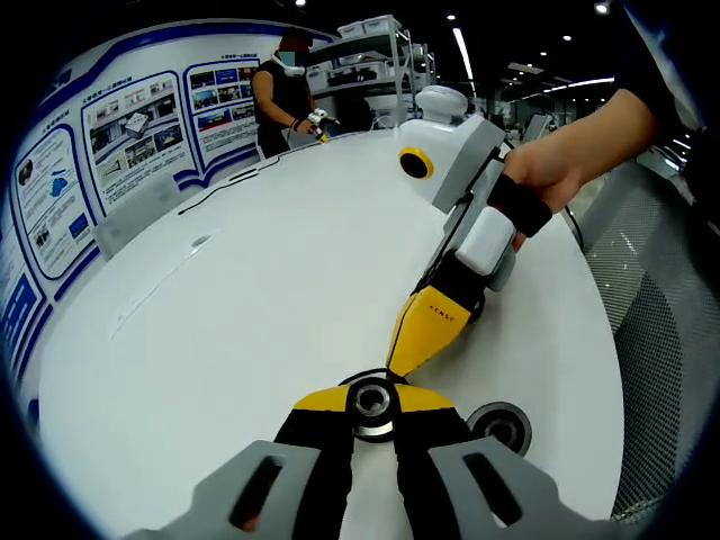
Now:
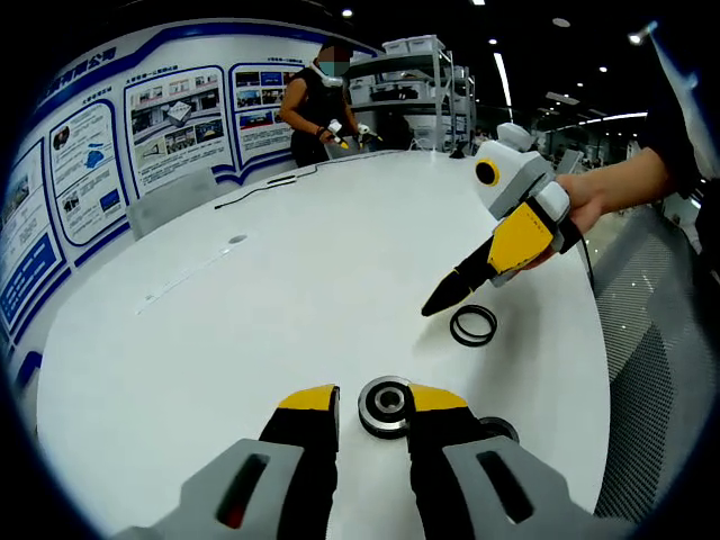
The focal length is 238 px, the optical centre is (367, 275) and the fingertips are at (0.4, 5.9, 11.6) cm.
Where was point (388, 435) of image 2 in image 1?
[373, 440]
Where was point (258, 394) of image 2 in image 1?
[245, 399]
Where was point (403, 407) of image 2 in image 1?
[387, 408]
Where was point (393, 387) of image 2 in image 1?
[375, 385]
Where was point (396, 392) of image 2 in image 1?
[379, 391]
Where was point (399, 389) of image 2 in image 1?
[383, 387]
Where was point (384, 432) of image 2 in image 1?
[367, 438]
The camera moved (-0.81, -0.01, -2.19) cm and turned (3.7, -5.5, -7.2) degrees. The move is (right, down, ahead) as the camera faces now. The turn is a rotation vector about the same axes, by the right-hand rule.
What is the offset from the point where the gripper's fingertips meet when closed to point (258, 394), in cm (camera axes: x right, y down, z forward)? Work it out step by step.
Match in image 1: (245, 399)
Lens distortion: too large to triangulate
Depth by eye ≈ 16.0 cm
Right of the camera ≈ -8.8 cm
Down from the camera ≈ 9.5 cm
From the fingertips = (right, down, depth) − fingertips = (-8.8, 9.5, 16.0) − (0.4, 5.9, 11.6) = (-9.2, 3.6, 4.4) cm
Between the fingers? no
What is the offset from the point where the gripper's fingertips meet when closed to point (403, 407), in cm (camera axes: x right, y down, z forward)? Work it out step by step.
Match in image 1: (387, 408)
Lens distortion: noticeable, but triangulation still works here
Corrected for the turn = (387, 408) rotated by (-3.7, 5.5, 7.2) degrees = (393, 433)
Parallax in y = 433 − 407 = 26 px
Pixels from centre = 433 − 275 = 158 px
Depth = (focal length × move down − pixels from centre × move ahead) / parallax = (238 × (-0.01) − 158 × (-2.19)) / 26 = (-2.38 − (-346.02)) / 26 = 343.64 / 26 = 13.2 cm
Right of the camera ≈ 2.2 cm
Down from the camera ≈ 8.3 cm
From the fingertips = (right, down, depth) − fingertips = (2.2, 8.3, 13.2) − (0.4, 5.9, 11.6) = (1.8, 2.4, 1.6) cm
Between the fingers? no
